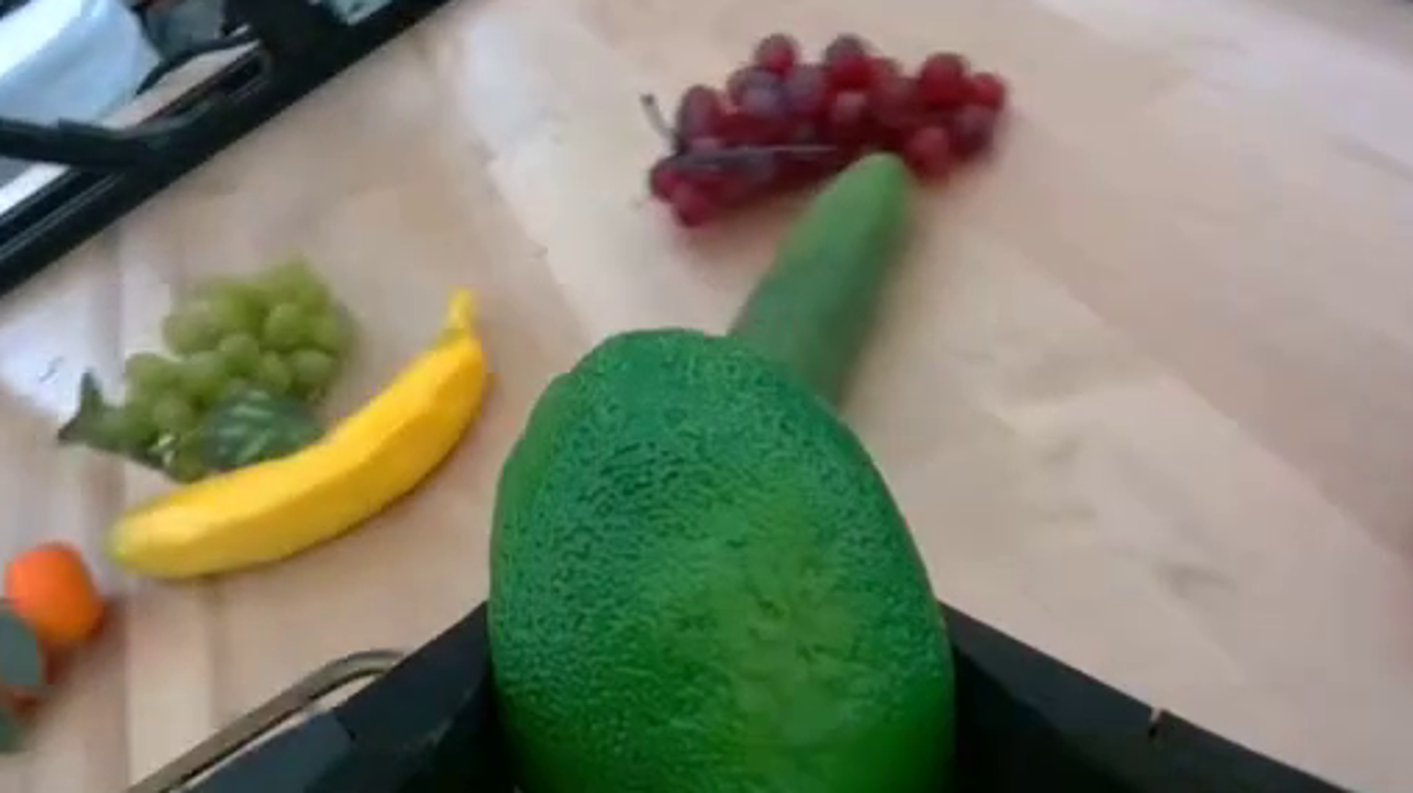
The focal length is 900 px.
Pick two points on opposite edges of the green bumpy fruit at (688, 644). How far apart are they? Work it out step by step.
Physical size ≈ 4.3 cm
Edge pixels: (490, 644), (947, 644)
Size in pixels = 947 - 490 = 457 px
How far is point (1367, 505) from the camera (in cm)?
22.5
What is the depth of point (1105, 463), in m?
0.257
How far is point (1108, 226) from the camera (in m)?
0.300
